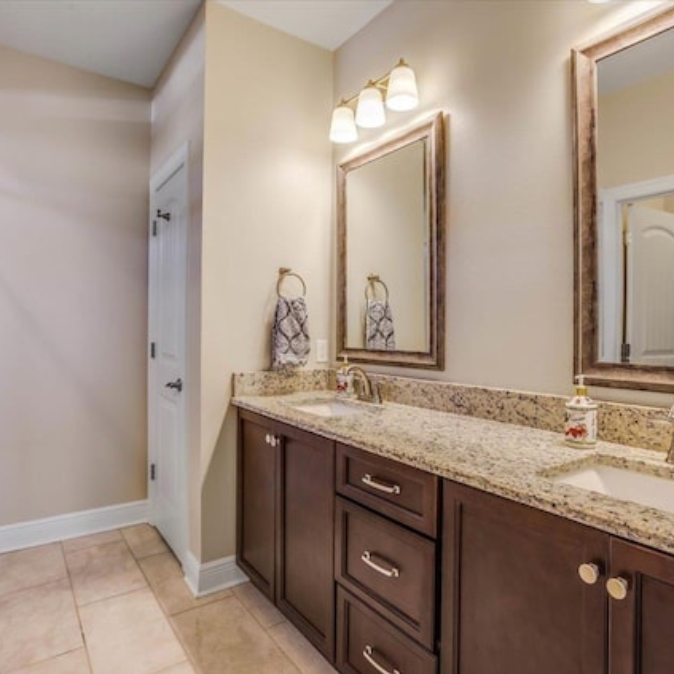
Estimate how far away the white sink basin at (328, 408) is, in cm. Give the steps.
Opposite edges: (295, 409), (363, 409)
Physical size ≈ 30.6 cm
Size in pixels = 363 - 295 = 68 px
Focal length ≈ 490 px
Distance from the camera = focal length · physical size / size in pixels = 490 · 30.6 / 68 = 220.5 cm
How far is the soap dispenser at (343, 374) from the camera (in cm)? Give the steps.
Opposite edges: (345, 355), (340, 394)
Physical size ≈ 18.2 cm
Size in pixels = √((345 - 340)² + (394 - 355)²) = 39 px
Distance from the camera = focal length · physical size / size in pixels = 490 · 18.2 / 39 = 228.7 cm
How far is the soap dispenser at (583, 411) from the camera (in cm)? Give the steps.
Opposite edges: (581, 374), (581, 446)
Physical size ≈ 19.7 cm
Size in pixels = 446 - 374 = 72 px
Distance from the camera = focal length · physical size / size in pixels = 490 · 19.7 / 72 = 134.1 cm
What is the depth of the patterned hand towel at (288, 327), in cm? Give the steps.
Opposite edges: (291, 297), (291, 368)
Physical size ≈ 33.6 cm
Size in pixels = 368 - 297 = 71 px
Distance from the camera = focal length · physical size / size in pixels = 490 · 33.6 / 71 = 231.9 cm
